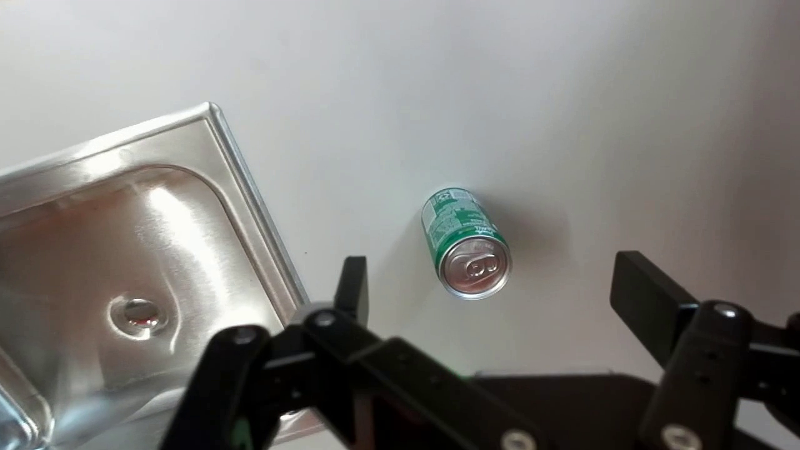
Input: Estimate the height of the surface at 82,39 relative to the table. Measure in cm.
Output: 0.0
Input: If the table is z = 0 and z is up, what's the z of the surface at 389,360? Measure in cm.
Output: 31.7
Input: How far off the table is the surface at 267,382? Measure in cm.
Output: 30.7
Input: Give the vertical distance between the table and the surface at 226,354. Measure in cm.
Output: 30.6
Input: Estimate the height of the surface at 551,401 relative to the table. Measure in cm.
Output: 32.6
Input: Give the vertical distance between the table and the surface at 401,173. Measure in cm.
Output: 0.0
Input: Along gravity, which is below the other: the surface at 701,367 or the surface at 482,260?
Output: surface at 482,260
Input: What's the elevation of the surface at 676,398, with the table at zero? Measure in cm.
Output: 33.5
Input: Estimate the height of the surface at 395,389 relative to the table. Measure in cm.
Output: 32.6
